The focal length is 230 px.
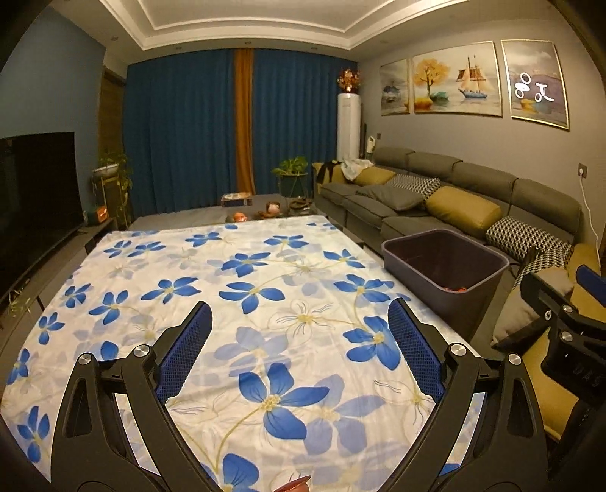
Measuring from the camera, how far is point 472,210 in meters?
1.34

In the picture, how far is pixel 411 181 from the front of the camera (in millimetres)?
2009

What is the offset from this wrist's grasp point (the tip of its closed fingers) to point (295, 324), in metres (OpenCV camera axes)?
(-0.006, 0.087, 0.192)

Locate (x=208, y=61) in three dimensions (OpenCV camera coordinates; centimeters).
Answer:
(-130.1, -257.6, 235.3)

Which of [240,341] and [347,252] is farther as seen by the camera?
[347,252]

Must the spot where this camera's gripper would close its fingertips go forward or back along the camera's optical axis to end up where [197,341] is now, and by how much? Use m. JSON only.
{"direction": "back", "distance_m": 0.040}

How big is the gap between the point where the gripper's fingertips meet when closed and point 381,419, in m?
0.18

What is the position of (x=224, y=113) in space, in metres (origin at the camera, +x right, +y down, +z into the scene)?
(-1.072, -1.809, 2.778)

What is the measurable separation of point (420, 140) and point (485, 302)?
252.7 cm

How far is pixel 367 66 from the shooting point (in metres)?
2.75

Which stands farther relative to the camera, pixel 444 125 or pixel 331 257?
pixel 444 125

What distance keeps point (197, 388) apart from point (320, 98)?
373.7cm

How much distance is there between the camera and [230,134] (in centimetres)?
293.8

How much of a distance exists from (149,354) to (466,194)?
202.1cm

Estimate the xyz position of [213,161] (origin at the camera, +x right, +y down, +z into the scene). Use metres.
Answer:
(-1.246, -1.148, 3.013)

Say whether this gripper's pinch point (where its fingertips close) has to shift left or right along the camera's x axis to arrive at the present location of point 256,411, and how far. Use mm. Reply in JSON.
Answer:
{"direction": "left", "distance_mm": 45}

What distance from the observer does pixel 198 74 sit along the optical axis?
7.869 feet

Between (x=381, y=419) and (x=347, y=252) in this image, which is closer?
(x=381, y=419)

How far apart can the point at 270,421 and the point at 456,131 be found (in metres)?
2.56

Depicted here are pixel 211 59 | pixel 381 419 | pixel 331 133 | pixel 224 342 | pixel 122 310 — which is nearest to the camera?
pixel 381 419

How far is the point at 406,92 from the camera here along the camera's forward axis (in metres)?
2.20

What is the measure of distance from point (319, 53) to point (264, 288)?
3.81 meters

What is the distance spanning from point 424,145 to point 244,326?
2720 millimetres

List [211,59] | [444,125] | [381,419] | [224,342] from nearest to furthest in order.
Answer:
[381,419] → [224,342] → [444,125] → [211,59]

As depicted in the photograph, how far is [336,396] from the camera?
8.32 inches

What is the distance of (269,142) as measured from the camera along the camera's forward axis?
10.366ft

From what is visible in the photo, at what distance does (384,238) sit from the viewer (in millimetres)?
1683
